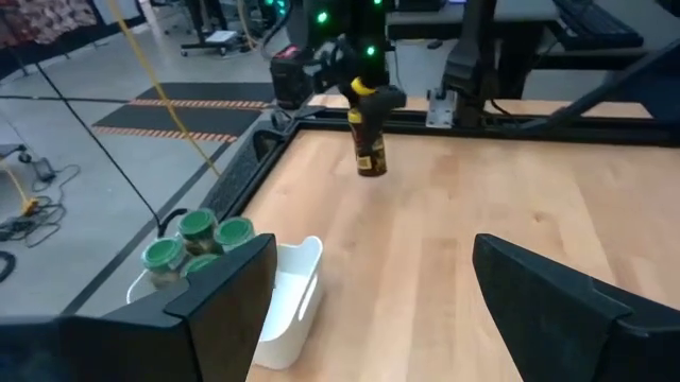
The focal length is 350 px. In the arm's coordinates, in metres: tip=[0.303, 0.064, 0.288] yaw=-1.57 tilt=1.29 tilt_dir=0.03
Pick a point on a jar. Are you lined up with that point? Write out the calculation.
Jar: pixel (199, 222)
Going straight down, the gripper lands: below the picture
Gap right in the picture ≈ -0.199 m
Gap up in the picture ≈ 0.232 m
Picture right, in the arm's axes = (cos(yaw), sin(yaw)) = (cos(-1.57), sin(-1.57)) = (0.001, -1.000)
Picture up, in the arm's axes = (-sin(yaw), cos(yaw)) = (1.000, 0.001)
Move = gap right × picture right + gap up × picture up = -0.199 × (0.001, -1.000) + 0.232 × (1.000, 0.001) = (0.232, 0.199) m
Target = tip + move = (0.303, 0.064) + (0.232, 0.199) = (0.535, 0.263) m
Distance to move = √(0.232² + 0.199²) = 0.306 m
Lined up (within 0.02 m)? 0.306 ≥ 0.02, so no
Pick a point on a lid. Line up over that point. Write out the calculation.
Lid: pixel (162, 254)
Going straight down, the gripper lands: below the picture
Gap right in the picture ≈ -0.226 m
Gap up in the picture ≈ 0.186 m
Picture right, in the arm's axes = (cos(yaw), sin(yaw)) = (cos(-1.57), sin(-1.57)) = (0.001, -1.000)
Picture up, in the arm's axes = (-sin(yaw), cos(yaw)) = (1.000, 0.001)
Move = gap right × picture right + gap up × picture up = -0.226 × (0.001, -1.000) + 0.186 × (1.000, 0.001) = (0.186, 0.226) m
Target = tip + move = (0.303, 0.064) + (0.186, 0.226) = (0.489, 0.290) m
Distance to move = √(0.186² + 0.226²) = 0.293 m
Already lined up (within 0.02 m)? 0.293 ≥ 0.02, so no
